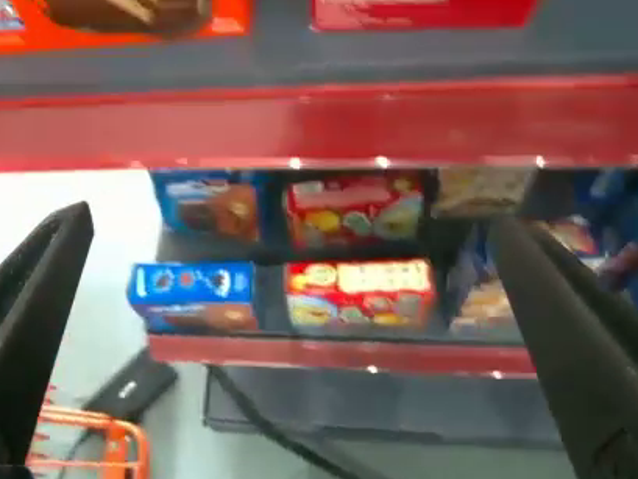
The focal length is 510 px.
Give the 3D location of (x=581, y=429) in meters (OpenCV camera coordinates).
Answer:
(0.046, 0.034, 0.096)

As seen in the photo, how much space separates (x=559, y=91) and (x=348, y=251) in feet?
1.467

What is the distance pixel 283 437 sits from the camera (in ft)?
3.524

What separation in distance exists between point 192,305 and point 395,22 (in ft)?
1.379

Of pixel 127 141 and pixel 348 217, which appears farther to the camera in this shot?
pixel 348 217

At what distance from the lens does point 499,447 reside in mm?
1072

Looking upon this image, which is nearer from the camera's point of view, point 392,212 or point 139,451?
point 392,212

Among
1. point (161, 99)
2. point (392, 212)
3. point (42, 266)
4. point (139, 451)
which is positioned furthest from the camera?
point (139, 451)

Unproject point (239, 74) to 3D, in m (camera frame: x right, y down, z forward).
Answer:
(-0.038, -0.078, 0.239)

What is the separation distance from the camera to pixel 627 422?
83 millimetres

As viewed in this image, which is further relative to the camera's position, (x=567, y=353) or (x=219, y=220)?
(x=219, y=220)

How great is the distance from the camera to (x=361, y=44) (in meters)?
0.244

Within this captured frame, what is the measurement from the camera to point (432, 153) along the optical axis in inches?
9.86

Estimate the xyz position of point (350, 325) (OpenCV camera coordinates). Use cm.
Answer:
(3.5, 10.0, 60.8)

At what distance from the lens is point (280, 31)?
0.818 ft

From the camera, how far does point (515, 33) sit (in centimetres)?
24.6

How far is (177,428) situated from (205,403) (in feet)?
0.314

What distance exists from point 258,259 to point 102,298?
0.761 meters

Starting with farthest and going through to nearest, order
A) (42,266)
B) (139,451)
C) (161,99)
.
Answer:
(139,451)
(161,99)
(42,266)

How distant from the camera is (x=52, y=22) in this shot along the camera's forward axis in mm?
234

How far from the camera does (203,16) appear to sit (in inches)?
9.27

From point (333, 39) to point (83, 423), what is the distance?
0.995m

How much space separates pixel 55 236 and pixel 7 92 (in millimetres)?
190
